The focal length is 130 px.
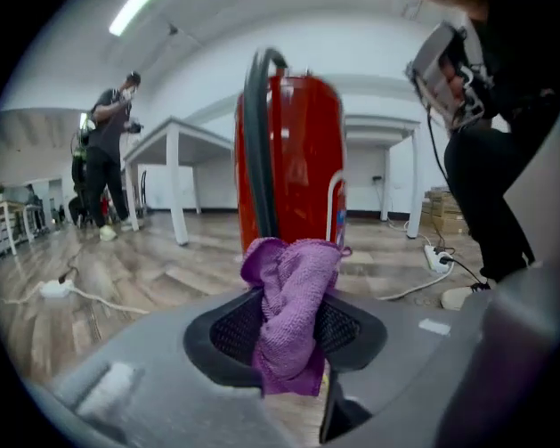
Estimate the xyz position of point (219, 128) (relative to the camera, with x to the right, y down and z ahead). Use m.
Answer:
(-0.780, -1.222, 1.436)

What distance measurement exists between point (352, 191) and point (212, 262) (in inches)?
49.62

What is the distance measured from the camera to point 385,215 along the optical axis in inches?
43.73

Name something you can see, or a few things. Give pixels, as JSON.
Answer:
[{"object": "bunched purple terry cloth", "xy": [292, 300]}]

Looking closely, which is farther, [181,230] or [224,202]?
[224,202]

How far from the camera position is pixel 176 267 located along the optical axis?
0.458m

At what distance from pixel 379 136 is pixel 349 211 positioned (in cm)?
74.8

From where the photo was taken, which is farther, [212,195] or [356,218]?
[212,195]

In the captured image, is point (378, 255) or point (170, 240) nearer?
point (378, 255)

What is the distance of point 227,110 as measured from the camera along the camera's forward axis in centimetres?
134.7

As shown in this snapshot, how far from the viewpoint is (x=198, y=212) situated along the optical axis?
5.814 ft

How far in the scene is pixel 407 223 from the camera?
3.275 feet

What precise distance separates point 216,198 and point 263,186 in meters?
1.810

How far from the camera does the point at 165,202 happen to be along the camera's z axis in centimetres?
209.3

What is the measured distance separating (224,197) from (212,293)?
1476 millimetres

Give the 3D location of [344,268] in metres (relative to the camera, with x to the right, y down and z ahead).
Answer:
(0.239, 0.165, 0.457)

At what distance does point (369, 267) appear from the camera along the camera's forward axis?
44.2 centimetres

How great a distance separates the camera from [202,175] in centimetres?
164.5
